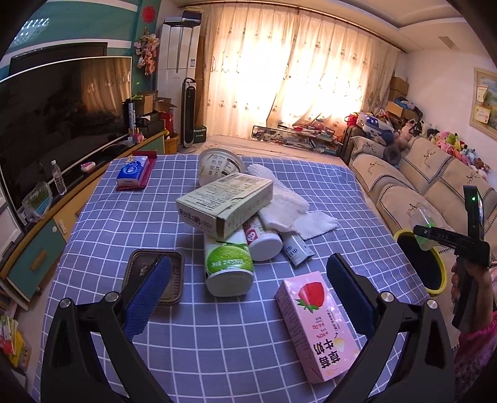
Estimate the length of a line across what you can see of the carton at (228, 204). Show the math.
Real size ≈ 12.5 cm
Opposite edges: (188, 223), (272, 185)
Size in the image = √((272 − 188)² + (223 − 185)²) = 92 px
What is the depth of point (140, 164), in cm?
36.6
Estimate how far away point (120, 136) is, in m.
1.520
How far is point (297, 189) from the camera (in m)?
0.429
